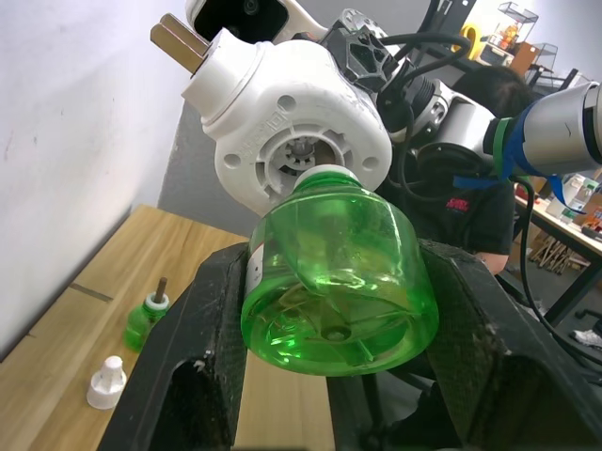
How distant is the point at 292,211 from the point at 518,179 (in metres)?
0.311

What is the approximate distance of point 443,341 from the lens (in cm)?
7.5

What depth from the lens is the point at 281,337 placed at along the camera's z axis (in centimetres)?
8.0

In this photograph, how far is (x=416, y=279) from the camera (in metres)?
0.073

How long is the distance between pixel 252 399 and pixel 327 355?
28.9 centimetres

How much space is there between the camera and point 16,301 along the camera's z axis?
32.6cm

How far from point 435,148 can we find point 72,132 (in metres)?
0.335

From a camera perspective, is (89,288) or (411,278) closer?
(411,278)

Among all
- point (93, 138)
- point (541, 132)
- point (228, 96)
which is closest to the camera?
point (228, 96)

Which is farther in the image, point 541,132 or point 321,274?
point 541,132

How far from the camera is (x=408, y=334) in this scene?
7.6 cm

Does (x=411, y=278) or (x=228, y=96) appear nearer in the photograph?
(x=411, y=278)

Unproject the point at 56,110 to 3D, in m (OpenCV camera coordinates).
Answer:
(-0.203, -0.094, 0.311)

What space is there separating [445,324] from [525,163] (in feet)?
0.918

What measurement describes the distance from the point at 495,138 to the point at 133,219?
1.498 feet

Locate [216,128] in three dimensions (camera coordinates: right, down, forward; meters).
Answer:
(-0.024, -0.028, 0.111)

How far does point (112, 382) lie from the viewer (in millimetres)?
279

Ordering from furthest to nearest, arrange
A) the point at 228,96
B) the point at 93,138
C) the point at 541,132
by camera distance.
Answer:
1. the point at 93,138
2. the point at 541,132
3. the point at 228,96

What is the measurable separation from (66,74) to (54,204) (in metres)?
0.120

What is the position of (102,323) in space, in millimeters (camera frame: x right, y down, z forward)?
(-184, 96, 348)

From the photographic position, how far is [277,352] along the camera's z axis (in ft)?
0.270

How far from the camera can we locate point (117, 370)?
0.278 metres

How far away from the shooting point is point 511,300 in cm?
6.5
